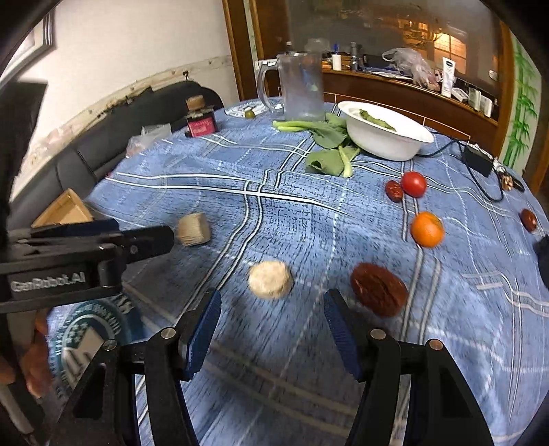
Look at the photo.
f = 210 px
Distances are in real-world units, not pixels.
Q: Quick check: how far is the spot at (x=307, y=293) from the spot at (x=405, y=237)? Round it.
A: 4 inches.
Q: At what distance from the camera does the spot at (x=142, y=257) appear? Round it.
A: 4 inches.
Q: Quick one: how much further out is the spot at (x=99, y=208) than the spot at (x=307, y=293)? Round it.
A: 5 inches.
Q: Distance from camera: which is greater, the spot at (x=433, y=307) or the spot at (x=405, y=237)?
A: The spot at (x=405, y=237).
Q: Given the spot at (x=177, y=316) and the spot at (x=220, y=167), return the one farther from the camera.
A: The spot at (x=220, y=167).
